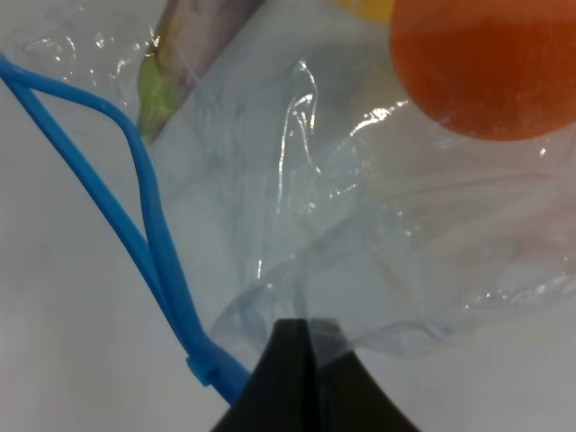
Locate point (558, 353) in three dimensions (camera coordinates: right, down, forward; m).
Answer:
(0.097, 0.047, 0.194)

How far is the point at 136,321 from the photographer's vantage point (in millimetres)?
334

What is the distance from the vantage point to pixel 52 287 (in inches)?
15.14

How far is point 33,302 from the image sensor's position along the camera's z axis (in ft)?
1.297

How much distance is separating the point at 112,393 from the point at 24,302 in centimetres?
11.1

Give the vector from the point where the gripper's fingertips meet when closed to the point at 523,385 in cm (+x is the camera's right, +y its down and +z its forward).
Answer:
(8.2, 3.0, 8.0)

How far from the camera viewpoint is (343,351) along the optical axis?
0.100m

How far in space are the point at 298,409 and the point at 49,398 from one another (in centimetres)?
35.5

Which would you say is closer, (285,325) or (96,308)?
(285,325)

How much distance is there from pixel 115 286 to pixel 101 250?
2.6 centimetres

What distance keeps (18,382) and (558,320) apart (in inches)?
14.48

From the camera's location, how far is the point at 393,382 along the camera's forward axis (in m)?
0.230

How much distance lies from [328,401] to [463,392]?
0.487ft

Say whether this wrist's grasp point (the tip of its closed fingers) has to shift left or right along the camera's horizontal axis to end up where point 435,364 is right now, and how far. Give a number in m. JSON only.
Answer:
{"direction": "right", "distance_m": 0.056}

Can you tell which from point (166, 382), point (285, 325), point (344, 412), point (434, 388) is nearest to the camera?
point (344, 412)

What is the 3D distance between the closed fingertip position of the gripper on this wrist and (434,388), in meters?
0.120

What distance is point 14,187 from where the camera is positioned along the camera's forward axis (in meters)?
0.389

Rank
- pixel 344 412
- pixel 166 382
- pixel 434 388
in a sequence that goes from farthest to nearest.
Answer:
pixel 166 382 → pixel 434 388 → pixel 344 412

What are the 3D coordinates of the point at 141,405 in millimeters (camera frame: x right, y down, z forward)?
(-86, 111, 327)

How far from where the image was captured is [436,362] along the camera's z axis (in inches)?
8.70

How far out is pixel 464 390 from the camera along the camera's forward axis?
21.3cm

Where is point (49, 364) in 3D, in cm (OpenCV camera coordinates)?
(-16.6, 10.1, 38.4)

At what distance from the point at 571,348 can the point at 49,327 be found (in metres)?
0.331

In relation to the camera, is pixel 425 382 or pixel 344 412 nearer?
pixel 344 412

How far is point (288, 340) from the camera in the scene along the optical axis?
0.338 feet

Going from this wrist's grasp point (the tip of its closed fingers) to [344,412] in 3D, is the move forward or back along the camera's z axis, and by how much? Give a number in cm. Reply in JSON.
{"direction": "back", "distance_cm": 3.9}

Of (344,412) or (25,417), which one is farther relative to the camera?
(25,417)
